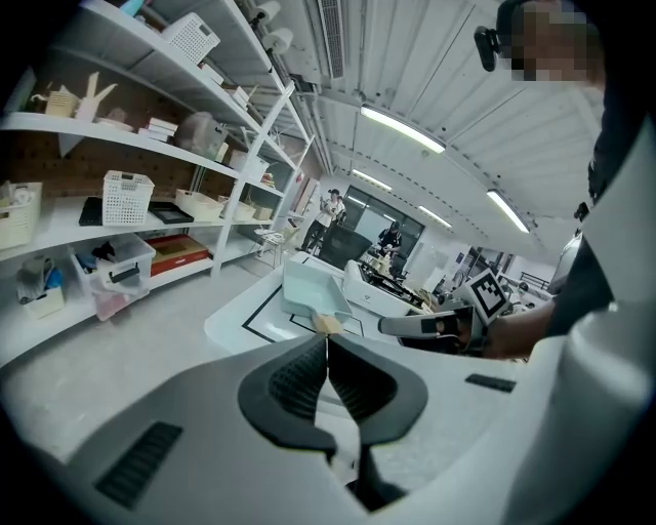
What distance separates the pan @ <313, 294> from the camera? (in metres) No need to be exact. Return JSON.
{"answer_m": 0.4}
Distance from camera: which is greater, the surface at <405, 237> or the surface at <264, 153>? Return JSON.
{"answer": "surface at <405, 237>"}
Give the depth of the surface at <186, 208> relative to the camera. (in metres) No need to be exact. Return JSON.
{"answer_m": 0.8}
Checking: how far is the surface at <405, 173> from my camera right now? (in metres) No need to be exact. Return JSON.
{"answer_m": 3.3}
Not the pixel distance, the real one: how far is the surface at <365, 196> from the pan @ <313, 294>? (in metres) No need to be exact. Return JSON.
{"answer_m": 4.9}
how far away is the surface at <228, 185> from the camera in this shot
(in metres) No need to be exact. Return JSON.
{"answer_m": 1.7}
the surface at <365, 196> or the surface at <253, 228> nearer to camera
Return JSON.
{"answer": "surface at <253, 228>"}
